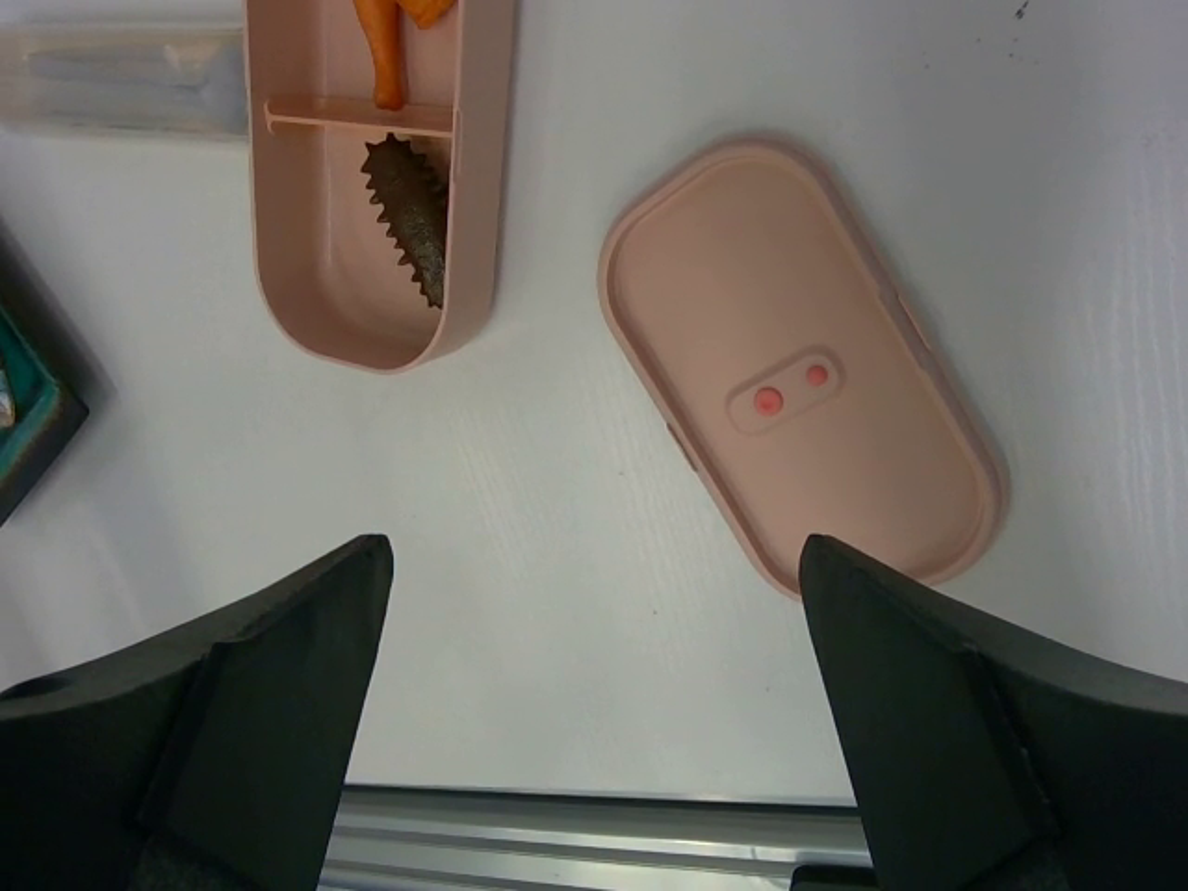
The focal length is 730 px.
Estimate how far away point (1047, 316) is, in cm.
24.3
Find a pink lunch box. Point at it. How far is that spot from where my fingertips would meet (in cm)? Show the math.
Where the fingertips would meet: pixel (592, 548), depth ≈ 14.9 cm
Pink lunch box: pixel (316, 242), depth ≈ 33.9 cm
Ahead = object depth − fingertip depth = 33.9 − 14.9 = 19.0 cm
Right of the fingertips ≈ -13.2 cm
Down from the fingertips ≈ -11.8 cm
Straight-line distance = √(ahead² + right² + down²) = √(19.0² + (-13.2)² + (-11.8)²) = 26.0 cm
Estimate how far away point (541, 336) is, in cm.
32.1
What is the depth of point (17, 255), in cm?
44.6
